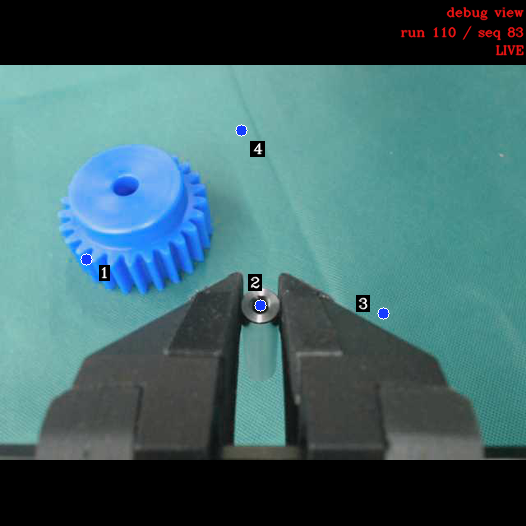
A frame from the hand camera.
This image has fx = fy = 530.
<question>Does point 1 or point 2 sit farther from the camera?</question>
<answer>Point 1, I'd say.</answer>
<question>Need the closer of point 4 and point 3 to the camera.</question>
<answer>It looks like point 3 is nearer.</answer>
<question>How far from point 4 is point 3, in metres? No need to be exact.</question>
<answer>Around 0.16 meters, point to point.</answer>
